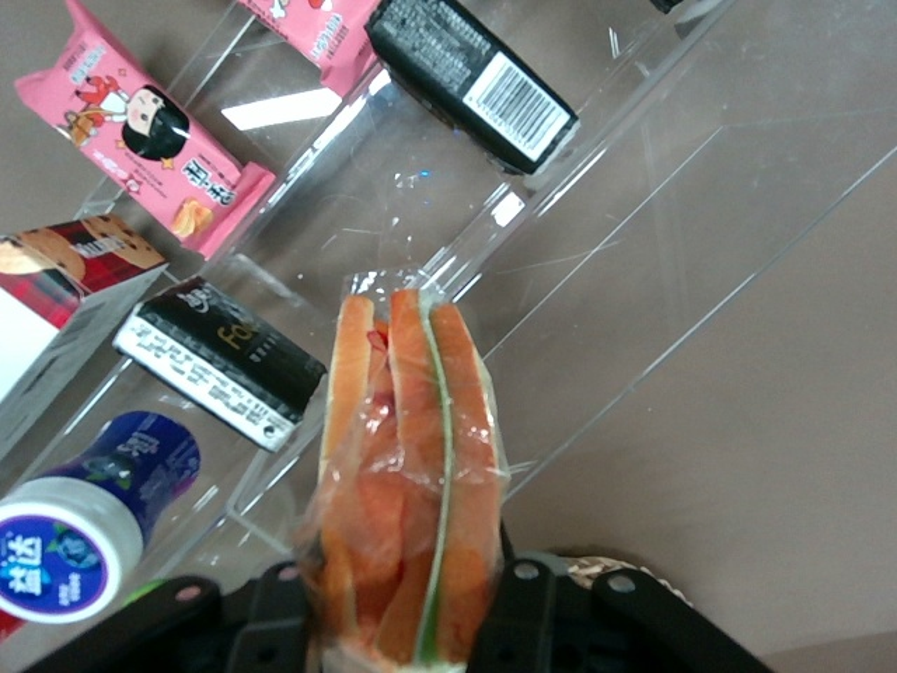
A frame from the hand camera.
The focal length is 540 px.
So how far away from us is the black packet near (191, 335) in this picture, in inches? I'd estimate 8.1 in.
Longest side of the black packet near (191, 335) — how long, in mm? That's around 72 mm.
